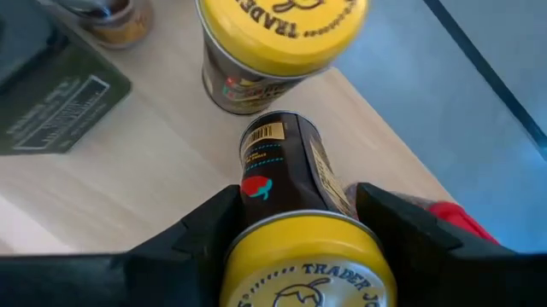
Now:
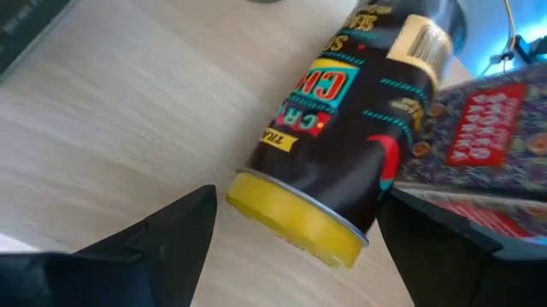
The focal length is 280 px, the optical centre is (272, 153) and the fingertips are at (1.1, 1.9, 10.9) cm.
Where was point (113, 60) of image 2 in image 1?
[125, 141]
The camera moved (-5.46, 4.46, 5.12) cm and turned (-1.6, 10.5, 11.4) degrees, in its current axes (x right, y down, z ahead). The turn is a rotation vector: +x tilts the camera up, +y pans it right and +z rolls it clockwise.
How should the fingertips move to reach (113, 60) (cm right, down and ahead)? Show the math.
Match in image 1: (125, 141)
Lens distortion: small
Without the rotation = (125, 141) rotated by (1.6, -10.5, -11.4) degrees = (52, 170)
Disparity in y = 170 − 60 = 110 px
Pixels from centre = 170 − 153 = 17 px
Depth = (focal length × move down − pixels from centre × move ahead) ÷ disparity = (280 × 4.46 − 17 × 5.12) ÷ 110 = (1248.8 − 87.04) ÷ 110 = 1161.76 ÷ 110 = 10.6 cm
Right of the camera ≈ -6.2 cm
Down from the camera ≈ -3.6 cm
Offset = (right, down, depth) − fingertips = (-6.2, -3.6, 10.6) − (1.1, 1.9, 10.9) = (-7.3, -5.5, -0.3) cm
Would closing now pinch that exact spot? no
